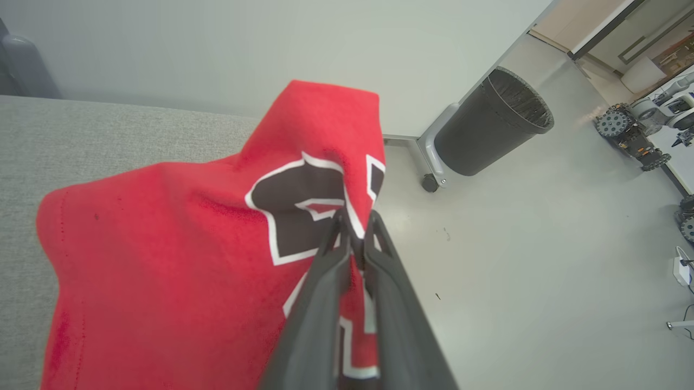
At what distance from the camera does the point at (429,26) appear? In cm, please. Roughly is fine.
Estimated at 56 centimeters.

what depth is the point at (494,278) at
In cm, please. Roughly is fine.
Depth: 89 centimeters.

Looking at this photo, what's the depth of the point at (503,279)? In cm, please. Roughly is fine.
90 centimeters.

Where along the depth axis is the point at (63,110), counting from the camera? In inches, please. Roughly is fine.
Close to 9 inches.

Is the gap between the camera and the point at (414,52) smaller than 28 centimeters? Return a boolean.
false

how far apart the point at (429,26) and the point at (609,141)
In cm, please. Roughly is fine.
Somewhere around 239 centimeters.

